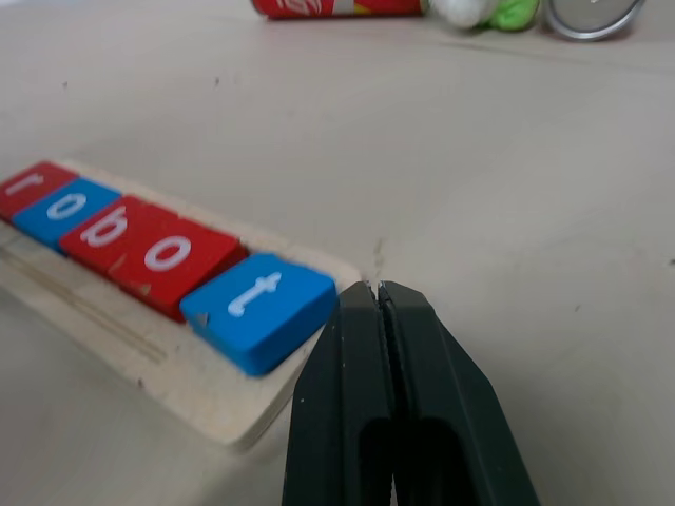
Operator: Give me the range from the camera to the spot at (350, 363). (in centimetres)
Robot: approx. 6.6 cm
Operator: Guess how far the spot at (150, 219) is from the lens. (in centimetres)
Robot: approx. 14.0 cm
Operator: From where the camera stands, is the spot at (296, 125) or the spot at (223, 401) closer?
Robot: the spot at (223, 401)
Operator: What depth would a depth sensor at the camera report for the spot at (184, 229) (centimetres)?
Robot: approx. 13.3 cm
